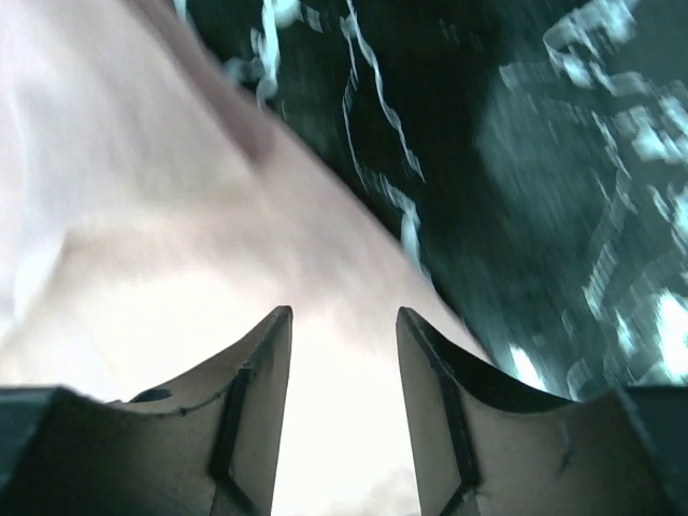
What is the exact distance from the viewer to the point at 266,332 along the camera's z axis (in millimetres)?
117

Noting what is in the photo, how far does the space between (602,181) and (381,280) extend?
0.271 feet

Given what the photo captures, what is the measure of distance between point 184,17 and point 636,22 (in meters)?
0.125

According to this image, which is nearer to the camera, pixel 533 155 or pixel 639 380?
pixel 533 155

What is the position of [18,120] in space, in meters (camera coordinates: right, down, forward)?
(-0.107, -0.046, 0.135)

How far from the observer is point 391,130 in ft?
0.436

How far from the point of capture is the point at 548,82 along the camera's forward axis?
121 mm

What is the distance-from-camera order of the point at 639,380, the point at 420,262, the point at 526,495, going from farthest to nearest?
the point at 639,380
the point at 420,262
the point at 526,495

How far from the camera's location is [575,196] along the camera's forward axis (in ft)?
0.455

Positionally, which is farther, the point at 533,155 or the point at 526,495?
the point at 533,155

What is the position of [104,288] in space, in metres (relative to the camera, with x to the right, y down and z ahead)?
(-0.105, 0.011, 0.181)

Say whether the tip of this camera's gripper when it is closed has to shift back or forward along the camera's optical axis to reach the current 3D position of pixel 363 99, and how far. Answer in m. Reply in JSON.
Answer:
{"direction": "back", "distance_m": 0.021}

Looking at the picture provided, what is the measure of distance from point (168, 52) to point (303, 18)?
0.142 ft

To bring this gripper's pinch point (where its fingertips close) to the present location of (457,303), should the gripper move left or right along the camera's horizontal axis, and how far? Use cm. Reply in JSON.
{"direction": "right", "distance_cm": 4.5}

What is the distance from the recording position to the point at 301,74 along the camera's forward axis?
12.7cm

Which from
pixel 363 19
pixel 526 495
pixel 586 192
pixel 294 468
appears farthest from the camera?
pixel 294 468

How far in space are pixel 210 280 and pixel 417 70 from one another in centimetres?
11.2

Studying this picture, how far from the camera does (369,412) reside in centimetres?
20.8

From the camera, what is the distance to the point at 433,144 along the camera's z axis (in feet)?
0.440

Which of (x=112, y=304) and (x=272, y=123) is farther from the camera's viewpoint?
(x=112, y=304)

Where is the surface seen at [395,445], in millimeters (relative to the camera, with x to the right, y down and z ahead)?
(25, 97, 221)

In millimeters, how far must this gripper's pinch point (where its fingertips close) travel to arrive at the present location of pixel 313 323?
34

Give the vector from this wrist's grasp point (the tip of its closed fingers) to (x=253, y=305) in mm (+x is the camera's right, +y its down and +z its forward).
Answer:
(-38, -1, 29)

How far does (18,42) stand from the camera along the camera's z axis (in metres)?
0.122

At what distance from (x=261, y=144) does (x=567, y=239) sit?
0.111 meters

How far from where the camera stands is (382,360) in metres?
0.188

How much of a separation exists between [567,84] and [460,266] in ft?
0.223
